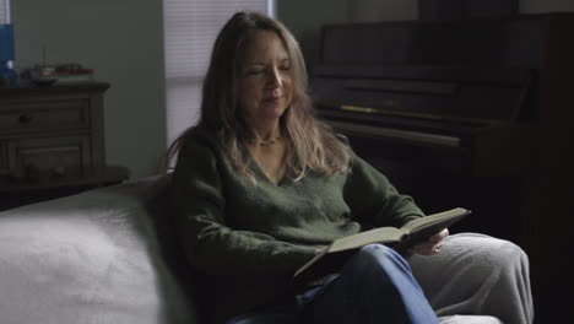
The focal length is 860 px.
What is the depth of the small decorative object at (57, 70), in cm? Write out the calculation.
Endpoints: (19, 71), (94, 71)
Real size ≈ 33.8 cm
Apparent size = 94 - 19 = 75 px
Depth = focal length * real size / apparent size = 860 * 33.8 / 75 = 387.6 cm
